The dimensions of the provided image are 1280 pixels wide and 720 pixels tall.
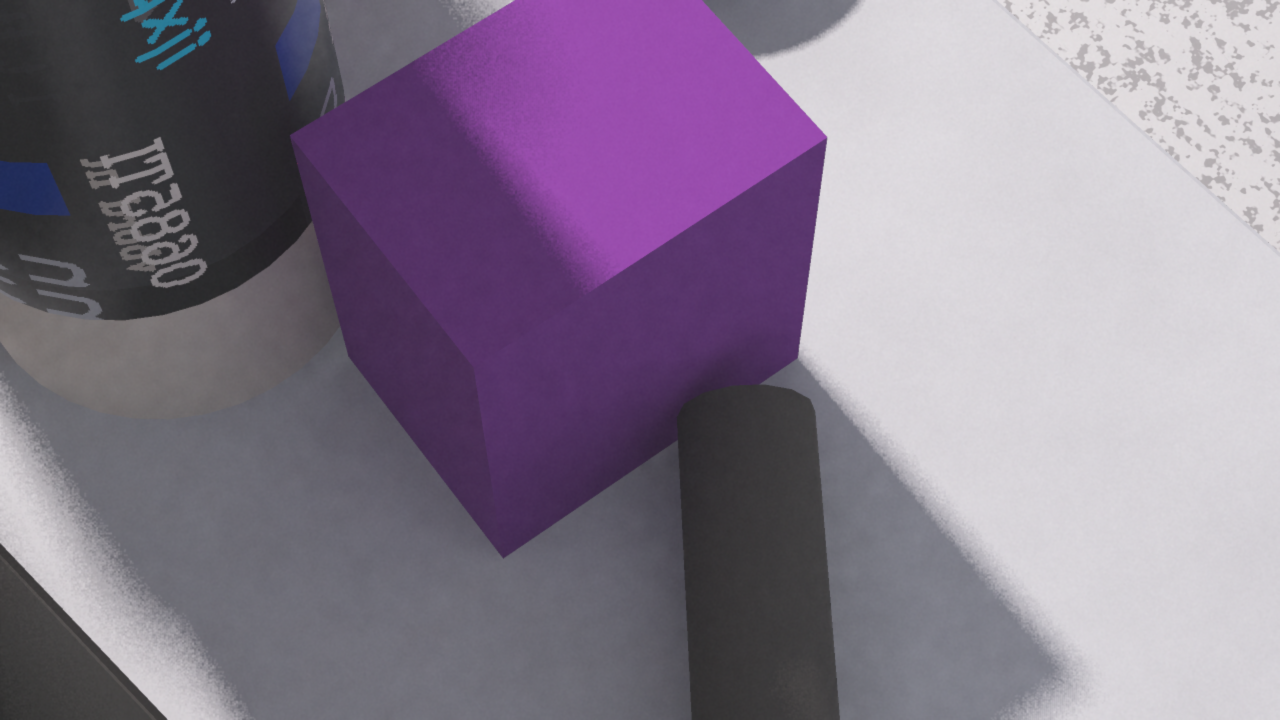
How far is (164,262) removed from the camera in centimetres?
36.8

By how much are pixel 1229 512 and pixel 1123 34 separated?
941 millimetres

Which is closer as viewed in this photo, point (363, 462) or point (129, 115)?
point (129, 115)

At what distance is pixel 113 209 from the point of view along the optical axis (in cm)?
35.1

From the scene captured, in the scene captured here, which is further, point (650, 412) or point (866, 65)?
point (866, 65)

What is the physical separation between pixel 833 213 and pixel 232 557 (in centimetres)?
13.3

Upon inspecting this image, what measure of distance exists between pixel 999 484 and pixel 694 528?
62 millimetres

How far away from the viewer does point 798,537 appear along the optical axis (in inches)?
15.04

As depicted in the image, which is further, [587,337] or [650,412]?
[650,412]

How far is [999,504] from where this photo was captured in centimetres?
41.0

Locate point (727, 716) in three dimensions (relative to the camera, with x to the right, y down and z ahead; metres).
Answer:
(0.014, 0.058, 0.368)

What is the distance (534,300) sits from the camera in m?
0.34

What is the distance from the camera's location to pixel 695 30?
363 millimetres

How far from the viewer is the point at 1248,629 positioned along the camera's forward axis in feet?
1.31

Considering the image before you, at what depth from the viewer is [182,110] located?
336 mm

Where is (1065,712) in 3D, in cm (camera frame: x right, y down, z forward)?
(7.4, 6.2, 39.2)

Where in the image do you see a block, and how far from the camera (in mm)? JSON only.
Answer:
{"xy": [564, 242], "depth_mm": 345}

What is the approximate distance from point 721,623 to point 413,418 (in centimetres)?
6.9
